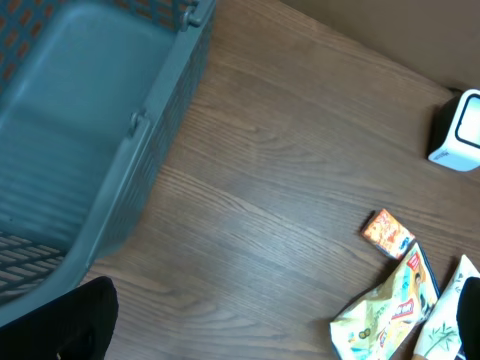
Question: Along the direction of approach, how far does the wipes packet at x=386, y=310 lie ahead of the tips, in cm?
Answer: 27.6 cm

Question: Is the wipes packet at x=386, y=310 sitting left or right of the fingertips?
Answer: right

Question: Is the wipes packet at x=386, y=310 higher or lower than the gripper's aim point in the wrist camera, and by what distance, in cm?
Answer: down by 31.2 cm

